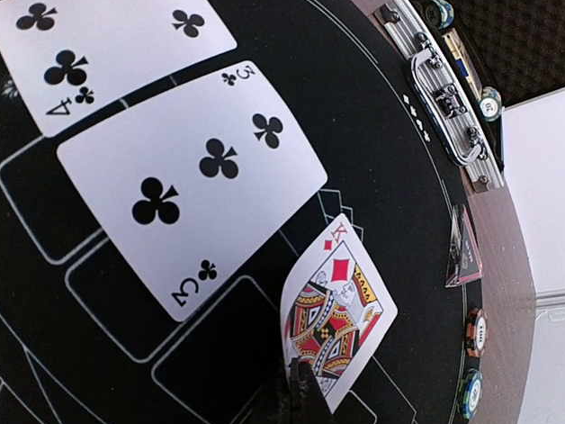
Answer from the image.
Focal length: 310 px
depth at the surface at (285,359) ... 10 cm
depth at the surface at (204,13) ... 11 cm
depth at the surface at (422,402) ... 15 cm
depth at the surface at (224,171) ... 10 cm
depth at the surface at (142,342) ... 7 cm
